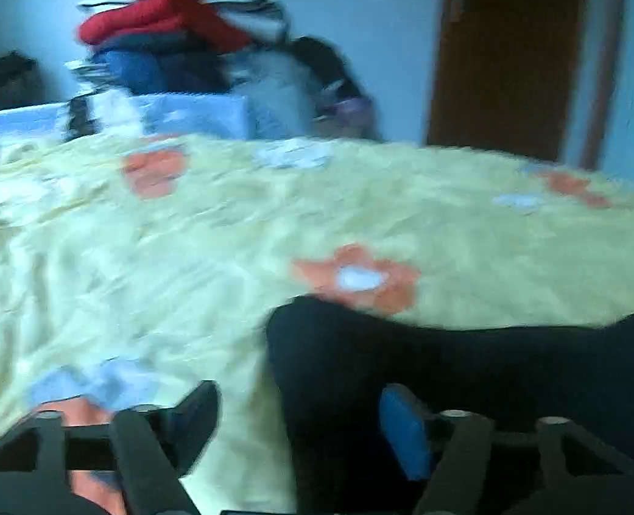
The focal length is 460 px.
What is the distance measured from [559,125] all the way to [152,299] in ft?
8.567

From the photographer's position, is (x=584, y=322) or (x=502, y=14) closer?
(x=584, y=322)

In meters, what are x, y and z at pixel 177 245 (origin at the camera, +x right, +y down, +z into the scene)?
(-0.113, -0.010, 0.357)

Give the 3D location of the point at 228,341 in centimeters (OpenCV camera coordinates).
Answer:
(-5.3, 4.9, 26.3)

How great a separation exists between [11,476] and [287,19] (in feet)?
7.777

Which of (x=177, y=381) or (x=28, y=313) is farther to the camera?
(x=28, y=313)

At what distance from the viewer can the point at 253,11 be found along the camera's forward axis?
69.52 inches

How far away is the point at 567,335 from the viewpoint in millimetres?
234

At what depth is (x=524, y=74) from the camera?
2152mm

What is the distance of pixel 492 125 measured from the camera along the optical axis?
2292 millimetres

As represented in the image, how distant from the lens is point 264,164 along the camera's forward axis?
0.553 meters

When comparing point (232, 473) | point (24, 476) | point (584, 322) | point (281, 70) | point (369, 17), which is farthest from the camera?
point (369, 17)

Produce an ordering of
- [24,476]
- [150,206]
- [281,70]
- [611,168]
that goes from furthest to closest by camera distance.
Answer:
1. [281,70]
2. [611,168]
3. [150,206]
4. [24,476]

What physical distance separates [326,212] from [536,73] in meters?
2.310

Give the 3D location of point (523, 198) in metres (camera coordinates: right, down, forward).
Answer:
(0.250, -0.074, 0.507)

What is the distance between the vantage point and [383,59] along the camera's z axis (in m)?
2.186

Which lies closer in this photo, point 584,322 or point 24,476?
point 24,476

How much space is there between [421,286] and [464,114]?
2.217m

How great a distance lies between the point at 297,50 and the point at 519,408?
218.0cm

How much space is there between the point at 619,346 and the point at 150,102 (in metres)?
0.936

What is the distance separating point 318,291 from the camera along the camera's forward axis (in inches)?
12.43

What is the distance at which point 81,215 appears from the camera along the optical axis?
1.287 ft

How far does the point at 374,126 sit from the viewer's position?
2250mm
